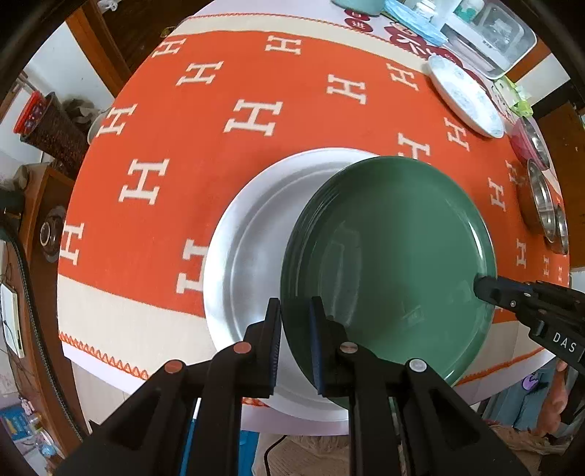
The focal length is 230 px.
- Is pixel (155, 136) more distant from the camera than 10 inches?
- no
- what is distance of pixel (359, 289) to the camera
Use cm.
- 13.4 centimeters
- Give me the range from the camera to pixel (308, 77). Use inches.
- 8.0 inches
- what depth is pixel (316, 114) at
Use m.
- 0.195 meters
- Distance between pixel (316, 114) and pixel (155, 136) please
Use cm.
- 16.3 centimeters
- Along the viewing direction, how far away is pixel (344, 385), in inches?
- 2.5 inches
